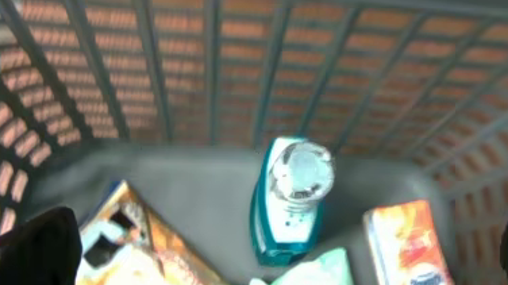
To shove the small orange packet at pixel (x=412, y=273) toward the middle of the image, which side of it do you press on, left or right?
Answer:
right
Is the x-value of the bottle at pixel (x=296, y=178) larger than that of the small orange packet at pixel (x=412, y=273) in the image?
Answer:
no
